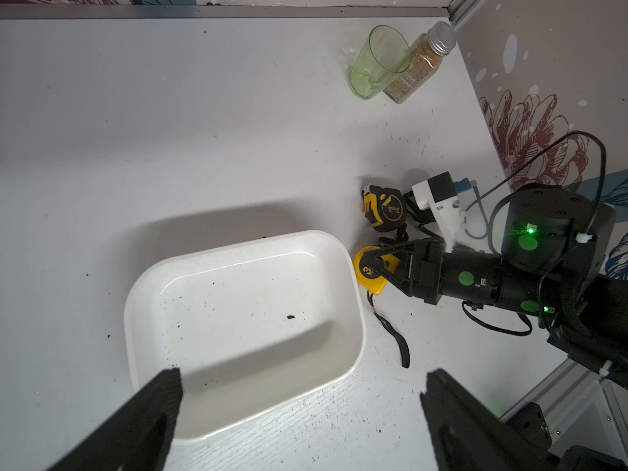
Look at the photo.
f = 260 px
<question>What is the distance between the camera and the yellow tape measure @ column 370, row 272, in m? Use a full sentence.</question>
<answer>The z-distance from the camera to the yellow tape measure @ column 370, row 272 is 0.373 m.</answer>
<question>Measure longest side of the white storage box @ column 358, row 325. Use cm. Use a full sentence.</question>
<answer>Judging from the image, the white storage box @ column 358, row 325 is about 24.6 cm long.</answer>
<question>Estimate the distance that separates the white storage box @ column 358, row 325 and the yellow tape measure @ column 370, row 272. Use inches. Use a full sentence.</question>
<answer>The straight-line distance between the white storage box @ column 358, row 325 and the yellow tape measure @ column 370, row 272 is 3.1 in.</answer>
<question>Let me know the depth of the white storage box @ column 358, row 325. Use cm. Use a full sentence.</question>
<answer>The white storage box @ column 358, row 325 sits 32.5 cm from the camera.</answer>
